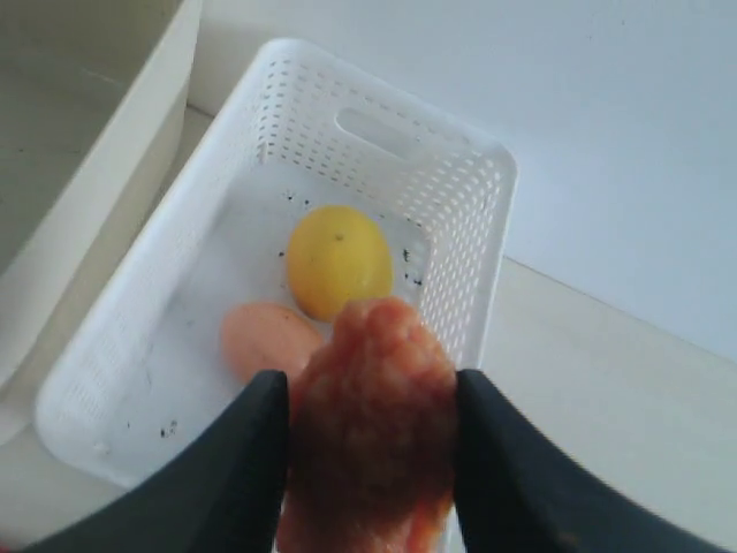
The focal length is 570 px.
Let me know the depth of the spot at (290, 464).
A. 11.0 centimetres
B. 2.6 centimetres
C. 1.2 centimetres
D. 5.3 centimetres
A. 11.0 centimetres
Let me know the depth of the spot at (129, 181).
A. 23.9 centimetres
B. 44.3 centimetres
A. 23.9 centimetres
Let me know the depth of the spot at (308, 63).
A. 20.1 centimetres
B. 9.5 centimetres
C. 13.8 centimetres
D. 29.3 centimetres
D. 29.3 centimetres
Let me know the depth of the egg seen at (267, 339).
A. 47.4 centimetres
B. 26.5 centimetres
B. 26.5 centimetres
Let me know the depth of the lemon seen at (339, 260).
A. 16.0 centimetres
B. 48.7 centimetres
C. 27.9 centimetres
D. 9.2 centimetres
C. 27.9 centimetres
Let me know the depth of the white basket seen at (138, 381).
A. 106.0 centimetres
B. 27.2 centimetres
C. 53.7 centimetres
B. 27.2 centimetres
